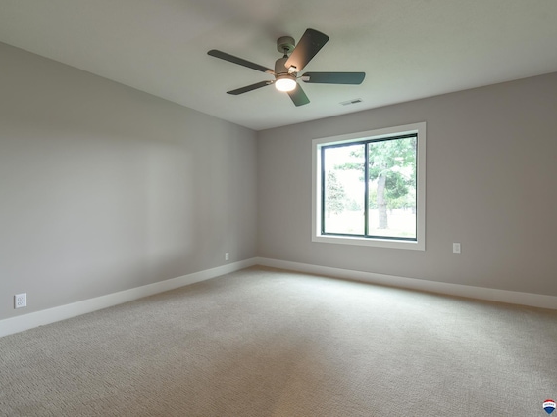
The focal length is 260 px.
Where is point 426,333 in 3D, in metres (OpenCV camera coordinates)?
(1.37, 1.16, 2.39)

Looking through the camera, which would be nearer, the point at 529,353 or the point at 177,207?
the point at 529,353

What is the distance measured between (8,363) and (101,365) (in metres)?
0.70

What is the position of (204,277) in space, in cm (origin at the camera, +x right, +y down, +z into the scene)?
(-118, 111, 426)

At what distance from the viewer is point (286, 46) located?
234 cm

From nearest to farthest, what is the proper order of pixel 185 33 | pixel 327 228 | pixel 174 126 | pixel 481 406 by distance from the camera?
pixel 481 406
pixel 185 33
pixel 174 126
pixel 327 228

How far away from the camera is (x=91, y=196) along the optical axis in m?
3.07

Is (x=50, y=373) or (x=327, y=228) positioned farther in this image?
(x=327, y=228)

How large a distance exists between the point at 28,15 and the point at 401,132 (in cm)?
413

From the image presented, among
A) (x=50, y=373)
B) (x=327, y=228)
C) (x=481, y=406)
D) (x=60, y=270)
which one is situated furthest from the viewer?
(x=327, y=228)

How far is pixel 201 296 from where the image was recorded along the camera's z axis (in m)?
3.49

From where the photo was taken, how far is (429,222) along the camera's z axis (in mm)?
3573

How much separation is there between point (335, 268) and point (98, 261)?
3.32 m

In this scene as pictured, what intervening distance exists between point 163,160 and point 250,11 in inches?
94.1

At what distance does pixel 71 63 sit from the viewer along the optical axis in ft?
9.31

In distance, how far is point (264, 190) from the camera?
206 inches

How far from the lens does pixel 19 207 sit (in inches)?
102

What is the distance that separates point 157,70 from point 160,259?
2378mm

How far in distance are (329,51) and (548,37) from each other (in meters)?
1.90

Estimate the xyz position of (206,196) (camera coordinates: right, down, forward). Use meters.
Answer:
(-1.17, -0.20, 4.35)

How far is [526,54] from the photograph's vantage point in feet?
8.10

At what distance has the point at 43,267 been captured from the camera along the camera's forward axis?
2718mm
